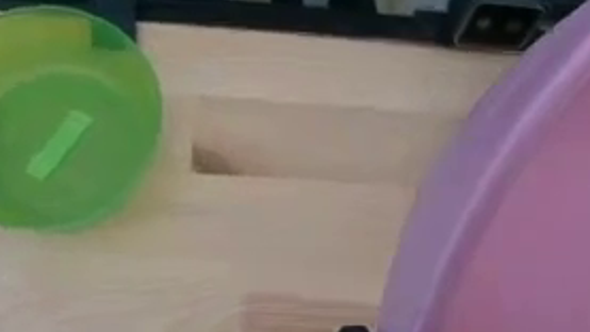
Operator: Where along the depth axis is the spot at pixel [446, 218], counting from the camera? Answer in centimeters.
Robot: 8.1
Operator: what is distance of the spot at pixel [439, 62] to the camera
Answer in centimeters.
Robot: 43.4
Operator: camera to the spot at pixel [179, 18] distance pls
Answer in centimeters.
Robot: 42.4
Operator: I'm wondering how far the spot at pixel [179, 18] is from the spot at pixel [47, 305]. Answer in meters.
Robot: 0.185
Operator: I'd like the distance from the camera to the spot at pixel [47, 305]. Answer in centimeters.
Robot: 35.5
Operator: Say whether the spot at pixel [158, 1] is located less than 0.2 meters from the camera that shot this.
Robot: no
